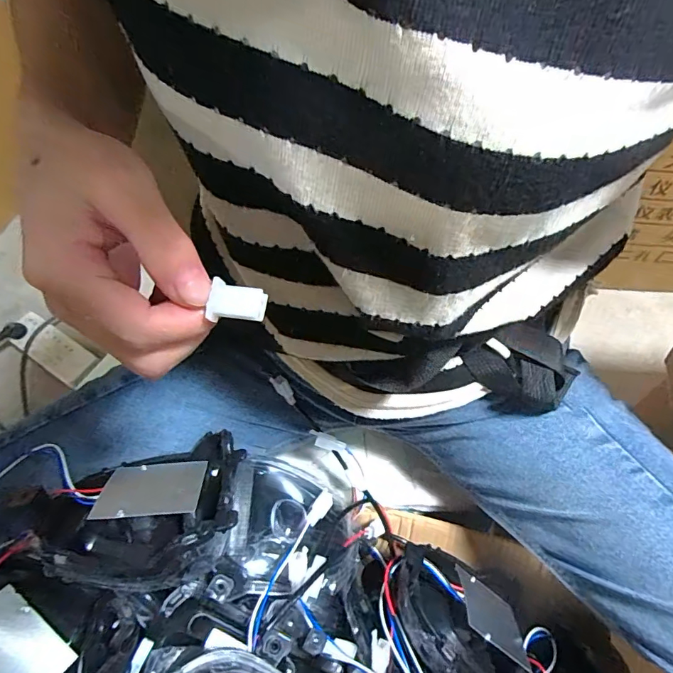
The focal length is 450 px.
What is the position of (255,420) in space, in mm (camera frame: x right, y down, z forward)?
(-76, 80, 422)

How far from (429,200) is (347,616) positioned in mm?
354

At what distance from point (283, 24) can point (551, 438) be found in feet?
1.076

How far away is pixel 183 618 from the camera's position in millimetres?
300

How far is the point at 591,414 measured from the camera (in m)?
0.358

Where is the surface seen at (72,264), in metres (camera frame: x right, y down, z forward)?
(-0.087, -0.023, 0.153)

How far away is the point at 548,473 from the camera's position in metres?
0.348

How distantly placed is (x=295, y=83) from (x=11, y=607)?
1.130ft

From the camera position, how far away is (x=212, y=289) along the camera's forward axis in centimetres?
16.4

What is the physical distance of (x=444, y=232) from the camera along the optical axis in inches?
7.18

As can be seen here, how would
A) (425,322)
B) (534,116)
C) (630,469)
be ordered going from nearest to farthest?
(534,116) < (425,322) < (630,469)

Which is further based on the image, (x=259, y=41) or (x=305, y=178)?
(x=305, y=178)

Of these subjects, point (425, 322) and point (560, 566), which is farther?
point (560, 566)

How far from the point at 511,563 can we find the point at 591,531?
12.9cm

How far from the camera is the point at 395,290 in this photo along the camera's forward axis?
0.219 m

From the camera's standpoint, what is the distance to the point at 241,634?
1.002 feet

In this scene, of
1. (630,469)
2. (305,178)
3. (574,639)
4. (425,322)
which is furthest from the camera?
(574,639)

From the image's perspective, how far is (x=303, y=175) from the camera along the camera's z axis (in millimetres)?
187

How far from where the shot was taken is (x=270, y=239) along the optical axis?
24.2 centimetres

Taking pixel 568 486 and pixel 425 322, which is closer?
pixel 425 322

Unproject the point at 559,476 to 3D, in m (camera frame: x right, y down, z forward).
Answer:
(0.172, 0.109, 0.342)

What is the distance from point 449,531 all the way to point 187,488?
10.50 inches
